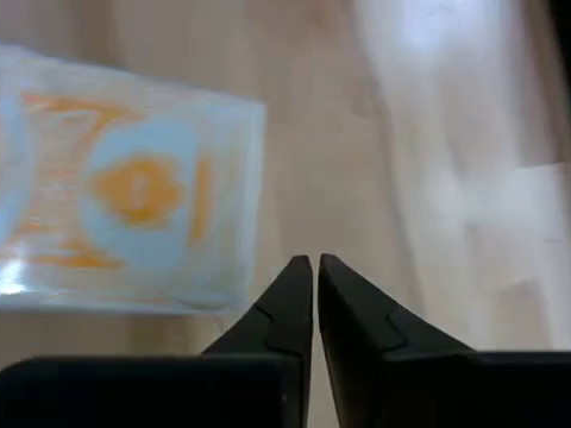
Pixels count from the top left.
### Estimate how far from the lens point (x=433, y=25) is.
0.185 meters

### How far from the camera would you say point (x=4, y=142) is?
0.096 meters

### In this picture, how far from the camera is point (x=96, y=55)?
0.125 meters

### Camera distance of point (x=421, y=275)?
0.166 meters

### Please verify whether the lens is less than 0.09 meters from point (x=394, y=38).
no

